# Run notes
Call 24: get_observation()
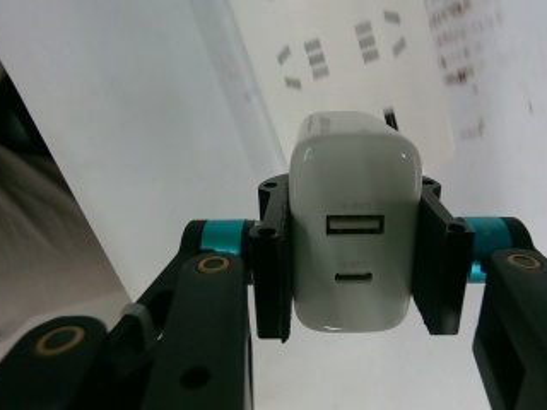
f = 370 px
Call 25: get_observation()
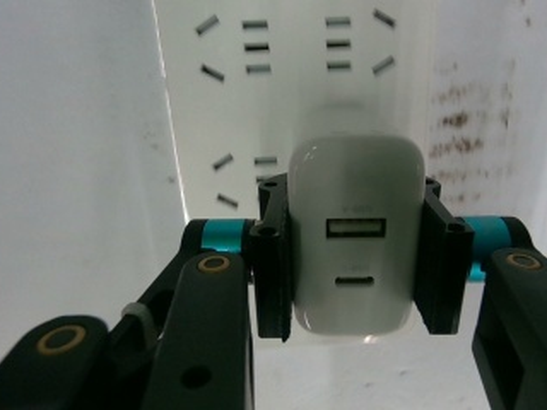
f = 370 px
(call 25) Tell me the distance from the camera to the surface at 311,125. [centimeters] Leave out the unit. 12.2
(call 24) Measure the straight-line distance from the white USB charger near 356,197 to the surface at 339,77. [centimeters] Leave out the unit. 10.9
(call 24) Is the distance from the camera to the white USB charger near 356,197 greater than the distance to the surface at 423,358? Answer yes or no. No.
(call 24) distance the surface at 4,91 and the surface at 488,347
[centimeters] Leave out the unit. 56.8
